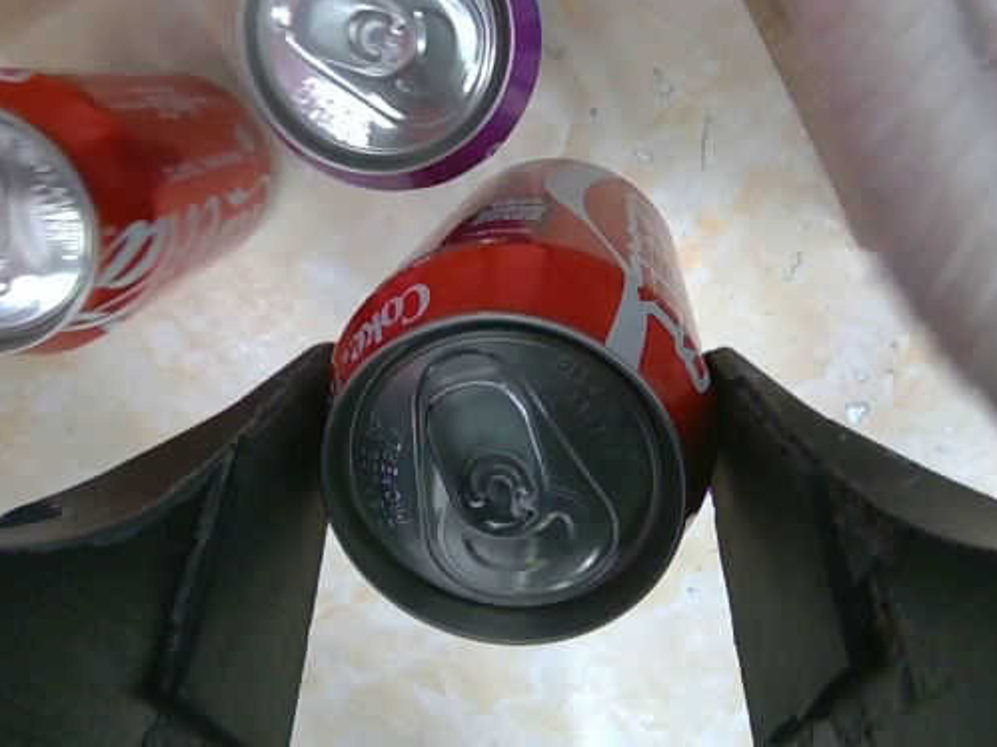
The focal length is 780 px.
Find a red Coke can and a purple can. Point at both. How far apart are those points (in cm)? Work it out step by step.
Red Coke can: pixel (40, 202), depth ≈ 16.0 cm
Purple can: pixel (392, 12), depth ≈ 15.3 cm
Offset in the image plane ≈ 8.3 cm
Depth offset = 16.0 - 15.3 = 0.7 cm
Total distance = sqrt(offset in the image plane^2 + depth offset^2) = sqrt(8.3^2 + 0.7^2) = 8.3 cm
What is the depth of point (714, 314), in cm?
28.8
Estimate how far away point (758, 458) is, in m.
0.106
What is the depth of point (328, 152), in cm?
16.2
